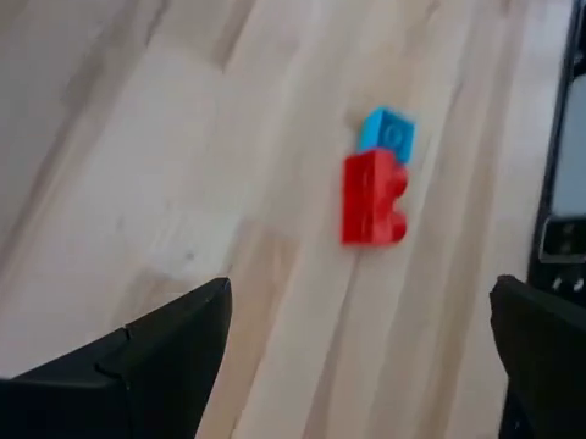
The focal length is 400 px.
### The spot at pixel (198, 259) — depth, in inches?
Approx. 9.1 inches

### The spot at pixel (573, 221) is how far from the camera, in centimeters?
Approx. 33.3 centimeters

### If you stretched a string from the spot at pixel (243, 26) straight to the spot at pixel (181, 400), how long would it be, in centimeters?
Approx. 23.9 centimeters

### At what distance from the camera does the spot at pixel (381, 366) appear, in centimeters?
Approx. 27.6 centimeters

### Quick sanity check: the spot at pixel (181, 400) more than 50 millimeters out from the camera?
Yes

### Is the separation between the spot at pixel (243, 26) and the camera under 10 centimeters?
No

